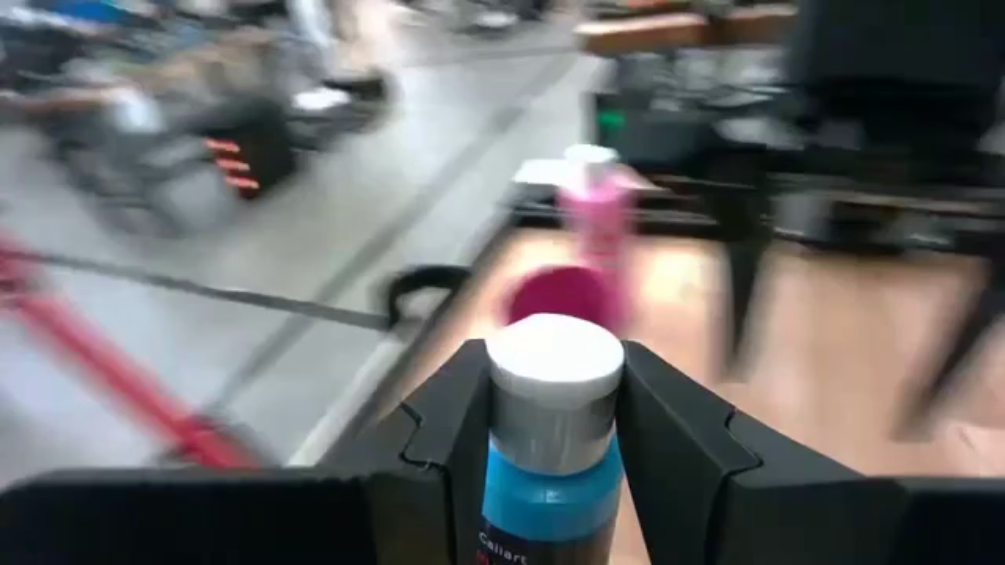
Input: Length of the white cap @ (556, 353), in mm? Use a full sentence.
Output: A ruler laid along the white cap @ (556, 353) would read about 32 mm.
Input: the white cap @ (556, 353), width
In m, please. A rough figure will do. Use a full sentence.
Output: To grasp the white cap @ (556, 353), the gripper must open about 0.02 m.
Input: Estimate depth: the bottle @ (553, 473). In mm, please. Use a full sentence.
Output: The bottle @ (553, 473) sits 96 mm from the camera.
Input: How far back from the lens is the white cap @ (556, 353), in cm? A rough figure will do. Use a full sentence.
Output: Along the camera's viewing axis, the white cap @ (556, 353) is 10 cm out.
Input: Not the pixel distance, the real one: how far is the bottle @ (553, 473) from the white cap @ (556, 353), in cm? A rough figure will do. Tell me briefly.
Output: Straight-line distance, the bottle @ (553, 473) to the white cap @ (556, 353): 2 cm.
